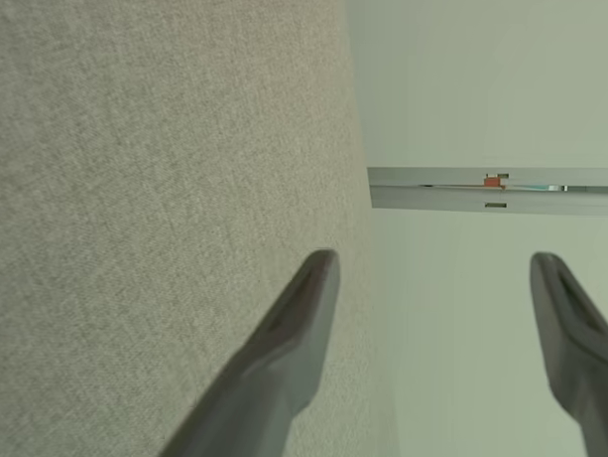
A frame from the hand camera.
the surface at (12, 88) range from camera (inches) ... 6
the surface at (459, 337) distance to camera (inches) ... 35
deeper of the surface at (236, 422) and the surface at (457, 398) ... surface at (457, 398)
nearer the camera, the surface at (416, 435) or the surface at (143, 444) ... surface at (143, 444)
